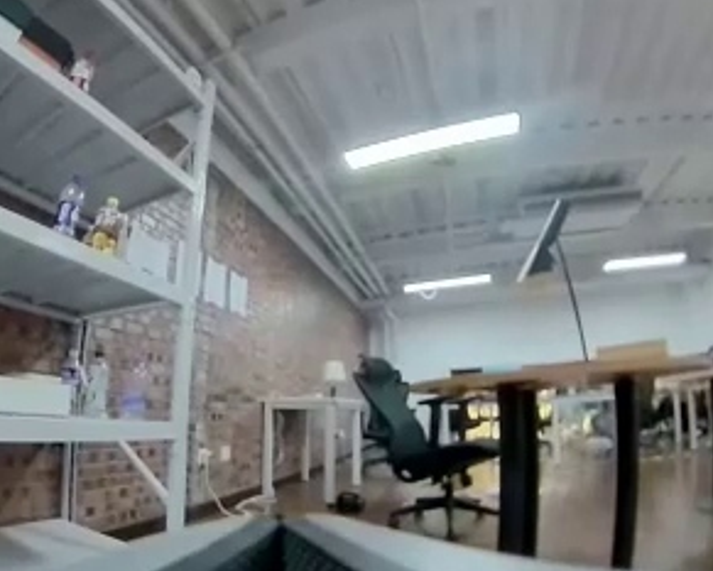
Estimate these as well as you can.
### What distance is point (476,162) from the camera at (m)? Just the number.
3.23

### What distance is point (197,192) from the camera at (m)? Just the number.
1.17

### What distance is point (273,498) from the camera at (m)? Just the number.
2.18

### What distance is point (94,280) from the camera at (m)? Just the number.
0.86

